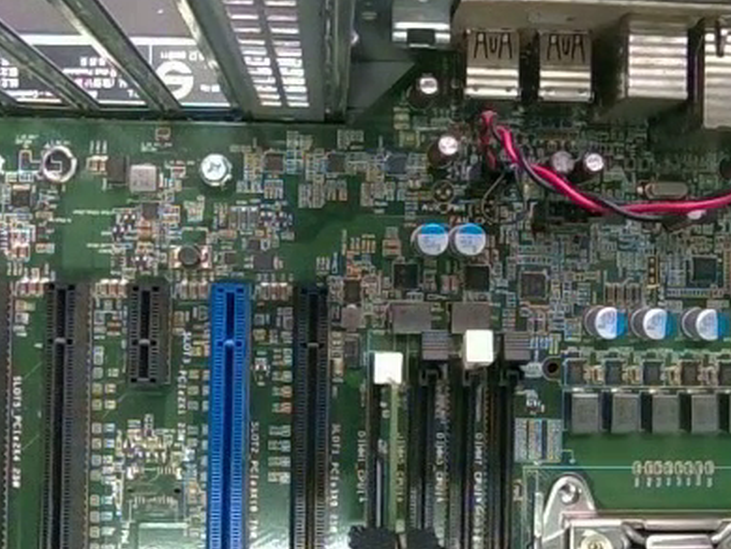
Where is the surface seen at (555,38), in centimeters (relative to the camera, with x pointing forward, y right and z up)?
(18.0, 4.6, 5.8)

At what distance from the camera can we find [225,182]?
0.630 feet

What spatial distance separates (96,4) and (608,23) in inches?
4.50

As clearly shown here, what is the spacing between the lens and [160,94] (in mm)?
173

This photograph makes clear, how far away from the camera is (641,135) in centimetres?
19.8

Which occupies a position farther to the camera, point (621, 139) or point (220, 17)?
point (621, 139)

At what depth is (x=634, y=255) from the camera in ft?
0.65

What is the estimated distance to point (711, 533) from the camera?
0.19 m

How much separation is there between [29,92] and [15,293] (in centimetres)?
5.1

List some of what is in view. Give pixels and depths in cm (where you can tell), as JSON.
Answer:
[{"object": "red-black wire", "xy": [643, 201]}, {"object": "silver processor socket", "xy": [671, 548], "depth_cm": 18.9}]

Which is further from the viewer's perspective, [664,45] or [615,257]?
[615,257]

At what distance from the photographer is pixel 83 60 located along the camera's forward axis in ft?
0.49

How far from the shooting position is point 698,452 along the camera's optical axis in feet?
0.64

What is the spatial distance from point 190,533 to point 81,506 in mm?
28

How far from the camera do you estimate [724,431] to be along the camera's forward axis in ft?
0.64

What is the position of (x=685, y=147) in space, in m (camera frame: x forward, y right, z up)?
(0.191, 0.083, 0.033)

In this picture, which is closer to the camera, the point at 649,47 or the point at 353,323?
the point at 649,47

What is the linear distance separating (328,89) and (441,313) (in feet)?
0.21
